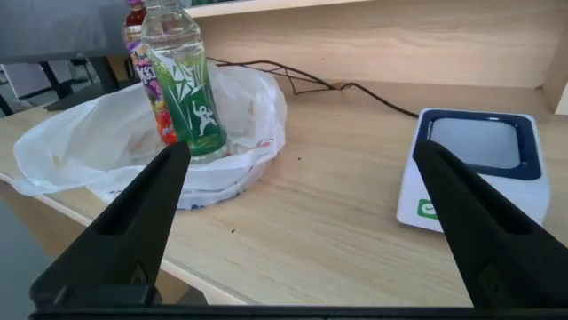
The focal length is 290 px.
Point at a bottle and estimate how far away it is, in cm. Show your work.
Location: (172, 40)
Endpoints: (161, 86), (207, 70)
Size in the image = sqrt((207 - 161)**2 + (86 - 70)**2) = 49 px
Actual size ~ 5.9 cm
Depth = focal length * actual size / size in the image = 290 * 5.9 / 49 = 34.9 cm
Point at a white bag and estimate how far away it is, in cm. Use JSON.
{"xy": [91, 147], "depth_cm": 42.0}
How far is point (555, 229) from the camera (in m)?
0.25
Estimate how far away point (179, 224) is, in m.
0.31
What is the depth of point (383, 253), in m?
0.25
